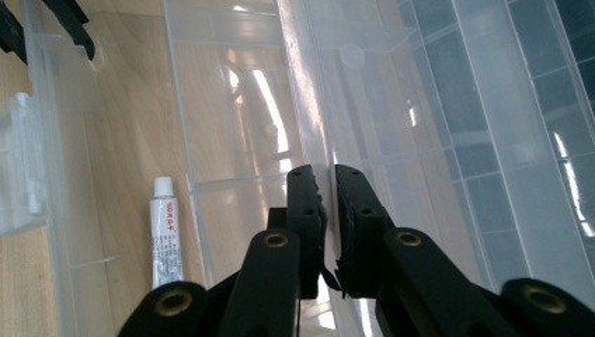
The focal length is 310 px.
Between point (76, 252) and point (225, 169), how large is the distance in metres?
0.130

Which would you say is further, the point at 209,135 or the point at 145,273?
the point at 209,135

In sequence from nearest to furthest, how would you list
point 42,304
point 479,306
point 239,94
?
point 479,306 → point 42,304 → point 239,94

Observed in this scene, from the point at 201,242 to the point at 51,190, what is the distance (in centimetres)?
13.1

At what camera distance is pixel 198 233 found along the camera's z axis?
26.3 cm

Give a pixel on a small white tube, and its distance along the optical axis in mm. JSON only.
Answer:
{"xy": [167, 233], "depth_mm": 232}

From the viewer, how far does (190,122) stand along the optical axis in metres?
0.281

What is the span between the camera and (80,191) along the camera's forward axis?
23.6 cm

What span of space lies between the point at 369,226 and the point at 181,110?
241 millimetres

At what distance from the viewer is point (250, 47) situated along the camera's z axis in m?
0.316

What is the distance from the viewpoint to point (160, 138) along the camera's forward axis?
268mm

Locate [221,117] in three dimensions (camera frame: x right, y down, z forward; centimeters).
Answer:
(-7.3, -4.9, 29.2)

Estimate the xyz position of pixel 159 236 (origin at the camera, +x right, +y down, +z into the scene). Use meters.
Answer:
(-0.104, 0.052, 0.230)

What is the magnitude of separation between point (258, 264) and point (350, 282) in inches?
1.29

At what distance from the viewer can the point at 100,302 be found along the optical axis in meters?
0.226

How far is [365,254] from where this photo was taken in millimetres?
80

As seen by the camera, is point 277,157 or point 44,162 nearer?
point 44,162

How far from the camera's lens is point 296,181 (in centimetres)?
10.1
